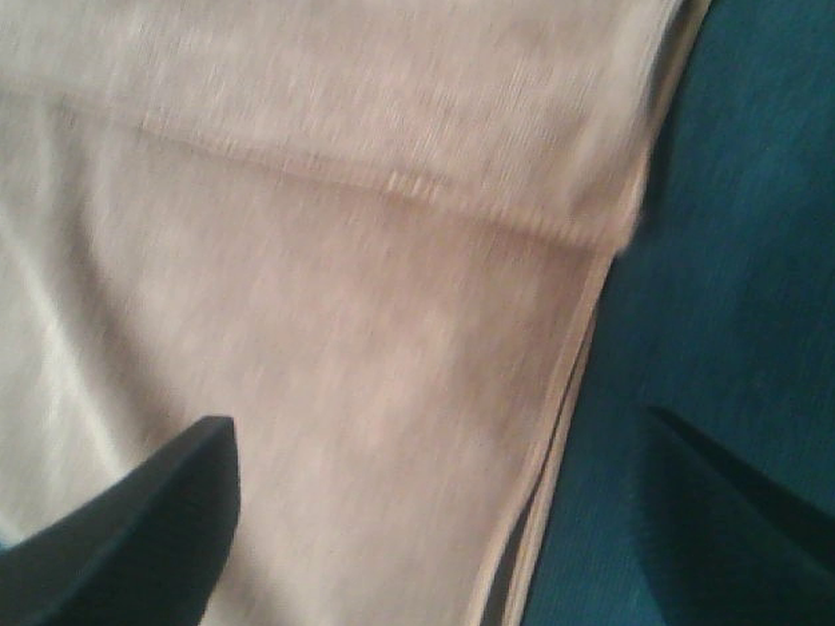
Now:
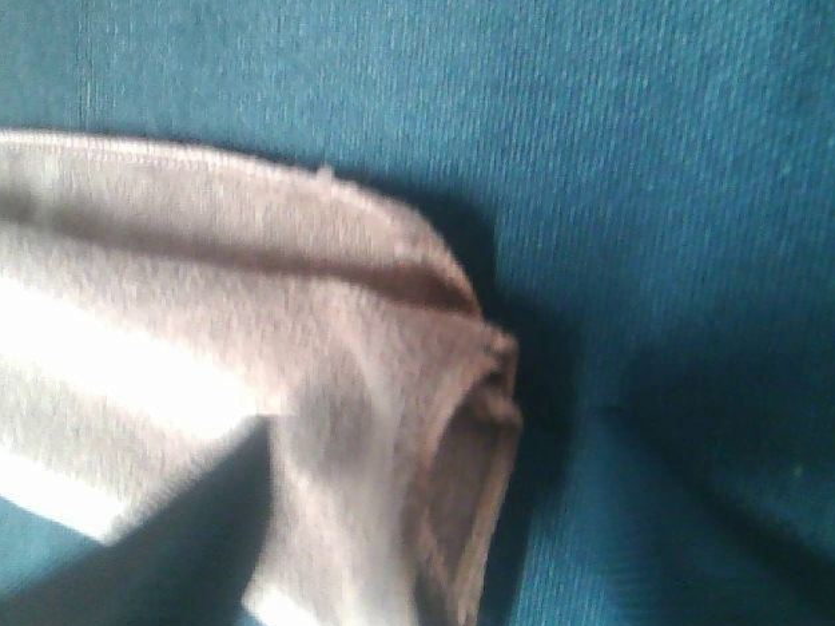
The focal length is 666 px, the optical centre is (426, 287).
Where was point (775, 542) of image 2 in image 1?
on the gripper
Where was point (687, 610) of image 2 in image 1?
on the gripper
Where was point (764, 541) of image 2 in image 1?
on the gripper
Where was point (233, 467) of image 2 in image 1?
on the gripper
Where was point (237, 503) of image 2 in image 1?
on the gripper
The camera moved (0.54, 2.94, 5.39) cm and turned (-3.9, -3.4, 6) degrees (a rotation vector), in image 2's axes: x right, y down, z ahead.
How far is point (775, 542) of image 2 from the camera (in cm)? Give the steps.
Same point in image 1: it moves with the camera, so can't triangulate
Depth ≈ 7.6 cm
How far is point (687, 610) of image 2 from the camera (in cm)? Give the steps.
Same point in image 1: it moves with the camera, so can't triangulate
Depth ≈ 8.5 cm
